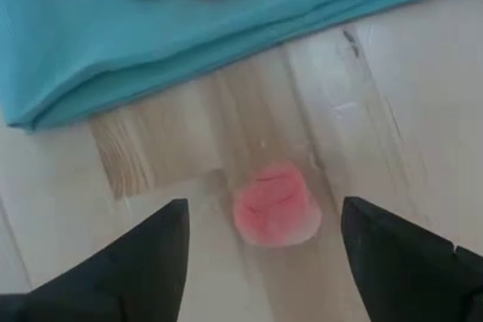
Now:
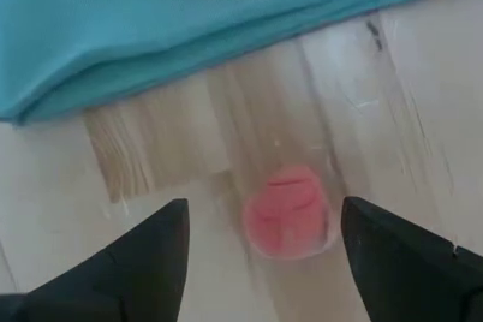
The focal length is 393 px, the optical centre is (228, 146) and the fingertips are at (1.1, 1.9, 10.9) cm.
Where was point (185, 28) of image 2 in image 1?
[177, 40]
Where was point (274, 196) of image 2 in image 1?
[261, 190]
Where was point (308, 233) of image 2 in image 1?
[292, 224]
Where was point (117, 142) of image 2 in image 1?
[118, 144]
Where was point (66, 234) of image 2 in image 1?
[75, 232]
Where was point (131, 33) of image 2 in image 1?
[129, 46]
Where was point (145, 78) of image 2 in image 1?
[143, 86]
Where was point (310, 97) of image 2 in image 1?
[294, 101]
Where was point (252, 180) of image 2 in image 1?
[241, 176]
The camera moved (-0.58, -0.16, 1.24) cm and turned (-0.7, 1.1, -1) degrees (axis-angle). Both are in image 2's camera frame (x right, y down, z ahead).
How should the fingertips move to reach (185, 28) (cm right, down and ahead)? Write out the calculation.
Same point in image 1: (177, 40)
Lens distortion: small
Corrected for the turn = (177, 40) rotated by (0.7, -1.1, 1) degrees = (171, 34)
Disparity in x = 171 - 185 = -14 px
Pixels from centre = 171 - 228 = -57 px
Depth = (focal length * move right - pixels from centre * move ahead) / disparity = (393 * (-0.58) - (-57) * 1.24) / (-14) = (-227.94 - (-70.68)) / (-14) = -157.26 / (-14) = 11.2 cm
Right of the camera = (x - centre x) * depth / focal length = (185 - 228) * 11.2 / 393 = -1.2 cm
Down from the camera = (y - centre y) * depth / focal length = (28 - 146) * 11.2 / 393 = -3.4 cm
Offset = (right, down, depth) - fingertips = (-1.2, -3.4, 11.2) - (1.1, 1.9, 10.9) = (-2.3, -5.3, 0.3) cm
Would the fingertips close on that exact spot? no
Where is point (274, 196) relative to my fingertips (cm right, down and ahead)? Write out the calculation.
Same point in image 1: (261, 190)
Lens distortion: small
Corrected for the turn = (261, 190) rotated by (0.7, -1.1, 1) degrees = (253, 186)
Disparity in x = 253 - 274 = -21 px
Pixels from centre = 253 - 228 = 25 px
Depth = (focal length * move right - pixels from centre * move ahead) / disparity = (393 * (-0.58) - 25 * 1.24) / (-21) = (-227.94 - 31) / (-21) = -258.94 / (-21) = 12.3 cm
Right of the camera = (x - centre x) * depth / focal length = (274 - 228) * 12.3 / 393 = 1.4 cm
Down from the camera = (y - centre y) * depth / focal length = (196 - 146) * 12.3 / 393 = 1.6 cm
Offset = (right, down, depth) - fingertips = (1.4, 1.6, 12.3) - (1.1, 1.9, 10.9) = (0.3, -0.3, 1.4) cm
Would the fingertips close on that exact spot? maybe
